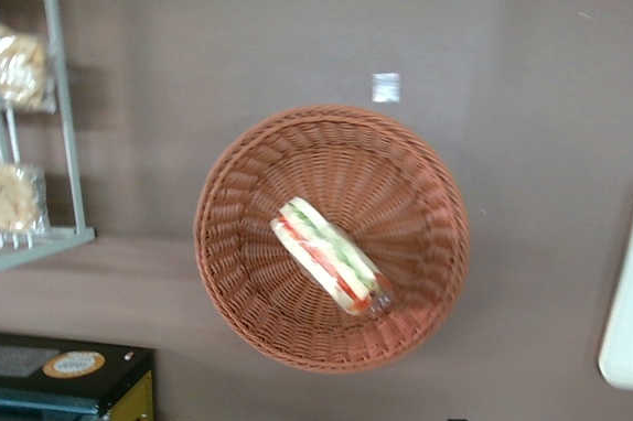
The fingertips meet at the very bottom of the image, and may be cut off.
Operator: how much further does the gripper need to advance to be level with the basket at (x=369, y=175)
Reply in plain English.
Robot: About 0.337 meters along the axis.
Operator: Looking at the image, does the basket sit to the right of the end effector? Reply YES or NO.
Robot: YES
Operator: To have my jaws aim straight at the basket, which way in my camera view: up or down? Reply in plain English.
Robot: Up, in the camera frame.
